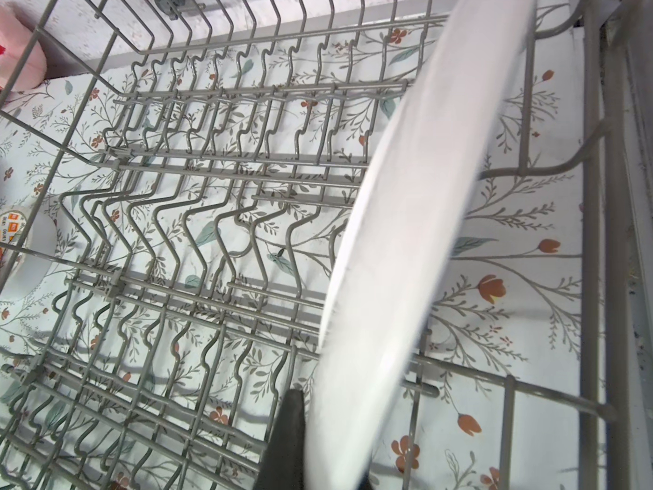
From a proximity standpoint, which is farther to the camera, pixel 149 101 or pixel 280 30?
pixel 149 101

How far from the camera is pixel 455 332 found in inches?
7.85

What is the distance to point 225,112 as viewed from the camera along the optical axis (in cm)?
29.5

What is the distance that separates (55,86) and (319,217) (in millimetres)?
439

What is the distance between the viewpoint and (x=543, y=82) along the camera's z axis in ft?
0.736

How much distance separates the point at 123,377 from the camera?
0.252 meters

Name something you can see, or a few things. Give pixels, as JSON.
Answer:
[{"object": "plate", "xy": [402, 228]}]

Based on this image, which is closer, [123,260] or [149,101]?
[123,260]

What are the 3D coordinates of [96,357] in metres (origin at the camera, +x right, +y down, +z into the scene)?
(-0.197, 0.090, 0.264)

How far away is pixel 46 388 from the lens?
0.265 metres

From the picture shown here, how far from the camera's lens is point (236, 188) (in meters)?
0.268

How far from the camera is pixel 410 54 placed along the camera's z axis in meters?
0.252

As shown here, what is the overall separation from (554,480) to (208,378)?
21.0cm

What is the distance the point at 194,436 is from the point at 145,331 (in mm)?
87

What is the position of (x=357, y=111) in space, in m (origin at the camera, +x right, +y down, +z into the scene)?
(0.025, -0.102, 0.251)

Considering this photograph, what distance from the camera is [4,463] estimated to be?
265mm

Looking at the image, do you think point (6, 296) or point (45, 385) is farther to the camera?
point (6, 296)

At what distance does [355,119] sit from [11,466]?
39.6cm
